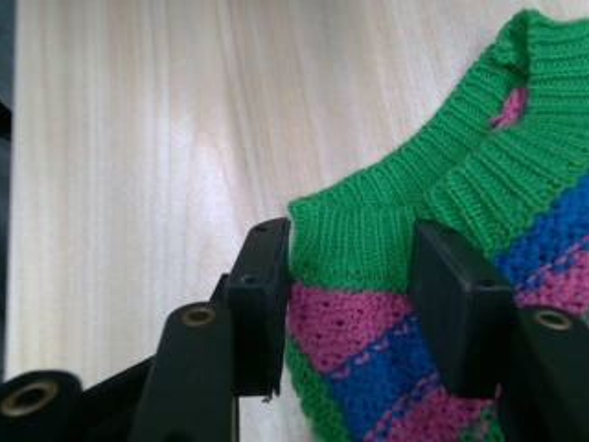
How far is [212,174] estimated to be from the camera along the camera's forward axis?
0.132 metres

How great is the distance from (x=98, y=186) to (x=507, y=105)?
0.428 ft

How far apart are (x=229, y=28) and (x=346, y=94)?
52mm

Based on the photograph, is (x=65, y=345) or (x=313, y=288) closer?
(x=313, y=288)

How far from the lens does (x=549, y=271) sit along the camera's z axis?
0.267 feet

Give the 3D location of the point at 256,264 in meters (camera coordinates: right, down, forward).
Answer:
(-0.007, 0.008, 0.076)

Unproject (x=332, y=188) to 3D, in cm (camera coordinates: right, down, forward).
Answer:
(1.1, -1.0, 11.9)

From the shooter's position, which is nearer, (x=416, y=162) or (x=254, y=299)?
(x=254, y=299)

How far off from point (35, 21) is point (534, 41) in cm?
17.9

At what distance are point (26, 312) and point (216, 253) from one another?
0.063 meters

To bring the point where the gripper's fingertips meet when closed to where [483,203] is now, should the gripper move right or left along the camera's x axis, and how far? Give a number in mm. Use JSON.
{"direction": "right", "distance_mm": 30}

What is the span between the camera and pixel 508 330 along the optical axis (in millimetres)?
63

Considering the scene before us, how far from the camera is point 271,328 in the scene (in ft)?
0.235

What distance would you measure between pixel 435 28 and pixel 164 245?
4.56 inches

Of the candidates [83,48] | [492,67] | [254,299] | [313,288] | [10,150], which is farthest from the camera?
[10,150]

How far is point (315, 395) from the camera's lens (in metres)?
0.089

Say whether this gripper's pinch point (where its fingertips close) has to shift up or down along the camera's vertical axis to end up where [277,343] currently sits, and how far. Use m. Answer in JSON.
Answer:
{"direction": "down", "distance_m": 0.017}

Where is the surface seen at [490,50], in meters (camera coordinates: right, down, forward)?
(0.063, -0.054, 0.125)

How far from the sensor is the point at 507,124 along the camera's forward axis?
0.101 meters

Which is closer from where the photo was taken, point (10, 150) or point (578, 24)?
point (578, 24)

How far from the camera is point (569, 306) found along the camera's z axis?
78 millimetres

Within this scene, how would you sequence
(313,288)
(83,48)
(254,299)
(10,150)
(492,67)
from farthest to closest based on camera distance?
(10,150), (83,48), (492,67), (313,288), (254,299)

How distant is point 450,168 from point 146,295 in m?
0.096

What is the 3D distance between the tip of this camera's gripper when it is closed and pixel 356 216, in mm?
13

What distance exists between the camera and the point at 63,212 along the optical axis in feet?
0.447

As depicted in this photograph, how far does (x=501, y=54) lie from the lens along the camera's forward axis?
0.396 ft

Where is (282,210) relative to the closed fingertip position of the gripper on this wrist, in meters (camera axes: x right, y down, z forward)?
(-0.017, -0.010, 0.014)
